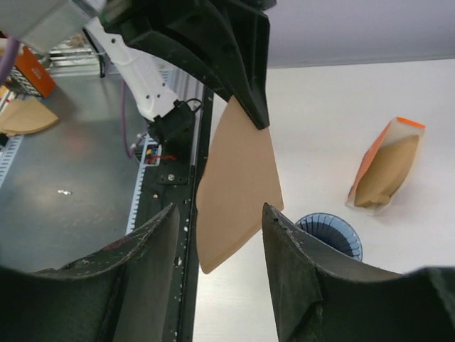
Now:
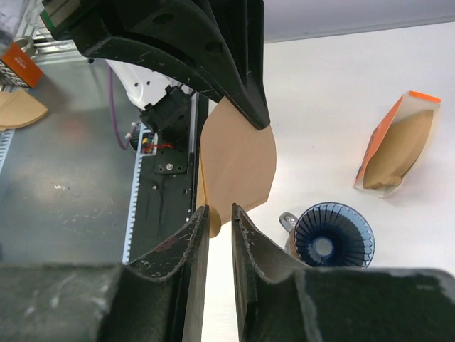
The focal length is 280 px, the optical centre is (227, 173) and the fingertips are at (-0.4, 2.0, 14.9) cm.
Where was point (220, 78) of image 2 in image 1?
[231, 78]
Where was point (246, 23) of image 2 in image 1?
[254, 37]
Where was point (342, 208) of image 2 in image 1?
[333, 219]
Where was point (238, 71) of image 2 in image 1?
[246, 74]
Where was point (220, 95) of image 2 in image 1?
[229, 94]
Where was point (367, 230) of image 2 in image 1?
[355, 240]
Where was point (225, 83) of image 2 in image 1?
[235, 83]
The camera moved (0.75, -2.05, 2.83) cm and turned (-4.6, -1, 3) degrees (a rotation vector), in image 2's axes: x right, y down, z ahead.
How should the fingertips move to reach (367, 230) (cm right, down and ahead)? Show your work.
Match in image 1: (355, 240)
Lens distortion: small
Corrected for the turn = (355, 240) rotated by (4.6, 1, -3) degrees = (362, 210)
Disparity in y = 210 − 230 = -20 px
Pixels from centre = 210 − 173 = 37 px
Depth = (focal length × move down − pixels from centre × move ahead) / disparity = (280 × (-2.05) − 37 × 2.83) / (-20) = (-574 − 104.71) / (-20) = -678.71 / (-20) = 33.9 cm
Right of the camera ≈ 17.1 cm
Down from the camera ≈ 7.0 cm
From the fingertips = (right, down, depth) − fingertips = (17.1, 7.0, 33.9) − (-0.4, 2.0, 14.9) = (17.5, 5.0, 19.0) cm
Between the fingers? no
